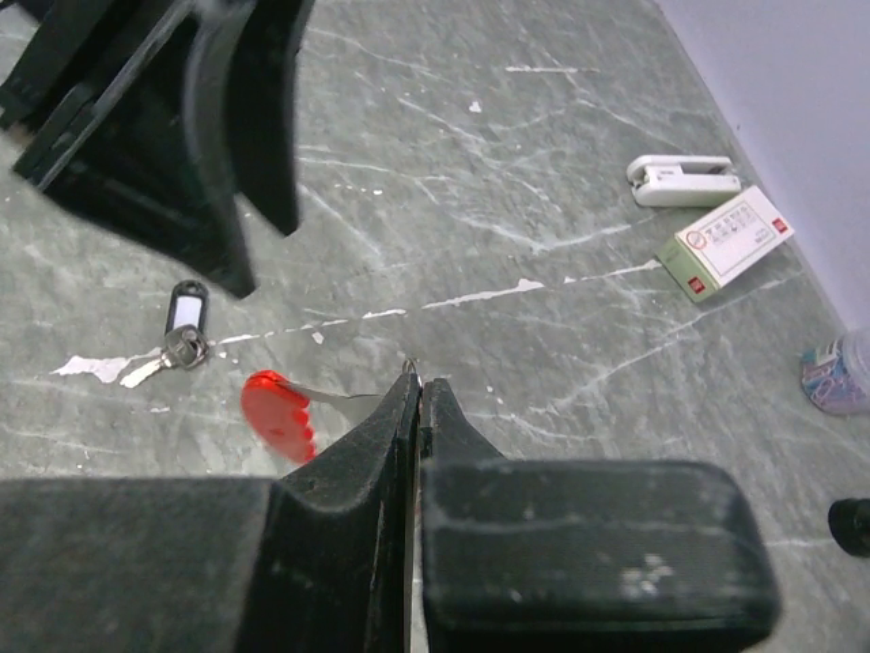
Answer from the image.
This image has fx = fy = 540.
Q: Planning a pinch grasp on the white box: how wide is it? Measure in inches.
A: 2.1
Q: How far does the camera sit from the white scrap? Measure in inches.
A: 12.4
Q: From the camera's point of view, is the white box or the black-headed key farther away?
A: white box
Q: Please compute the straight-line distance between the black-headed key at x=182, y=332 and the white box at x=727, y=238. Measure in inches.
A: 16.4
